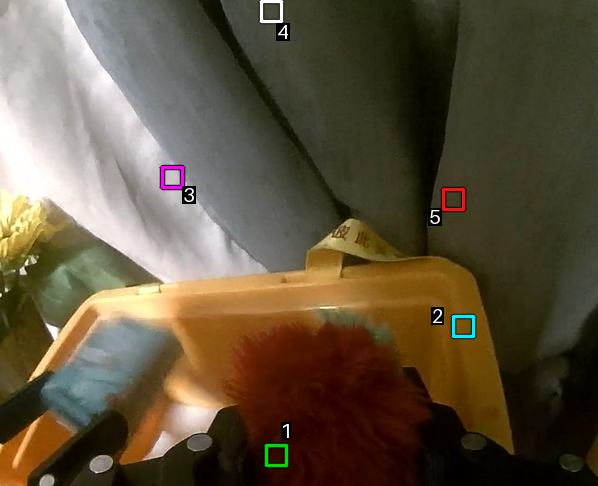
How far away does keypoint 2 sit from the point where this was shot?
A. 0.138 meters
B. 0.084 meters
A
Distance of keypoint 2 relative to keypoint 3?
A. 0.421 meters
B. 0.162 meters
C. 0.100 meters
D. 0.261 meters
D
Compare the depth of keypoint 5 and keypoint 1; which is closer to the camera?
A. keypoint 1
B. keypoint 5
A
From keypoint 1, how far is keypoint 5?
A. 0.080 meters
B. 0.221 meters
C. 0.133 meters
C
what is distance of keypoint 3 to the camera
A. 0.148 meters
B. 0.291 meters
B
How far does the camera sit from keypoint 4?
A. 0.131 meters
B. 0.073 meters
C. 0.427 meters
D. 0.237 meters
A
